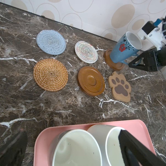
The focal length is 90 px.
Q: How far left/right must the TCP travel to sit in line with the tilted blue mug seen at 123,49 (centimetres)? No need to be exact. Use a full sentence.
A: In the left-right direction, the tilted blue mug seen at 123,49 is displaced from the claw by 20 cm right.
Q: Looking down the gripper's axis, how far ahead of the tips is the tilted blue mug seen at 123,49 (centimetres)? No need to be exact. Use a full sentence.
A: Only counting the approach direction, the tilted blue mug seen at 123,49 is forward of the fingertip plane by 32 cm.
